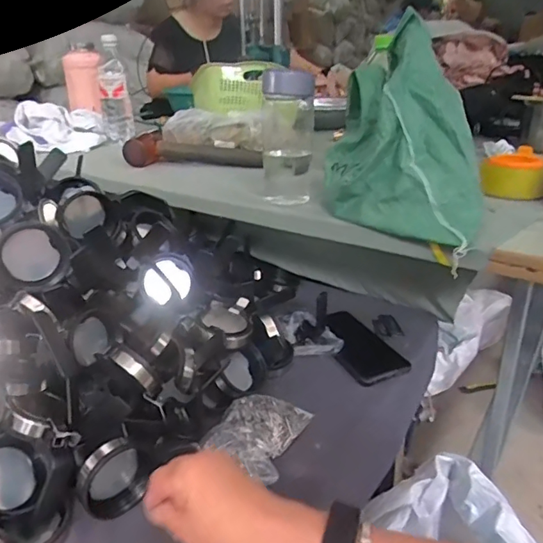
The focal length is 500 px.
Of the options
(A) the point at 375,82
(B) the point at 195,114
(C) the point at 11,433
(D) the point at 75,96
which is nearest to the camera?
(C) the point at 11,433

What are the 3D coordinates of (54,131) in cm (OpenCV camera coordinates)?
(-45.3, -29.2, 103.3)

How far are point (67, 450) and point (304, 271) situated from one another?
48.6cm

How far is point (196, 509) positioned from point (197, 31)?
67.30 inches

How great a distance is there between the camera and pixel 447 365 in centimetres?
136.3

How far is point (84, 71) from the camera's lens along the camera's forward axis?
116.8 centimetres

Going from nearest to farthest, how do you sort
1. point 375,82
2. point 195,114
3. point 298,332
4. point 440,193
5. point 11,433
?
point 11,433 < point 440,193 < point 375,82 < point 298,332 < point 195,114

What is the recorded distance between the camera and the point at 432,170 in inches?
22.39

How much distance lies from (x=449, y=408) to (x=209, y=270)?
896 mm

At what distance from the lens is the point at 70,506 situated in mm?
461

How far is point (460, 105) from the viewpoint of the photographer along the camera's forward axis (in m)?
0.62

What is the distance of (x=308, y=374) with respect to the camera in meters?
0.67

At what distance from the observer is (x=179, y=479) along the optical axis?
14.43 inches

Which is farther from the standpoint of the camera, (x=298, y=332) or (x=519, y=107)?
(x=519, y=107)

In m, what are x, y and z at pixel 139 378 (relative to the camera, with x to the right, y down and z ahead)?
(-0.131, 0.106, 0.491)

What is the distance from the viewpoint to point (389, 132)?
1.909 ft

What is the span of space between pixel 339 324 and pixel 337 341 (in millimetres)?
46

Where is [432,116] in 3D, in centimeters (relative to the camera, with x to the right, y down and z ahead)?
(19.0, -18.3, 58.3)

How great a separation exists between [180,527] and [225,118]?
710mm

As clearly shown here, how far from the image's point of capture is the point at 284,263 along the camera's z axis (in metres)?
0.87

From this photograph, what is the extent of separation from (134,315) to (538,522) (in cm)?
93.5

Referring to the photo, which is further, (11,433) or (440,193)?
(440,193)

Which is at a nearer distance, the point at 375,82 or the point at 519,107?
the point at 375,82
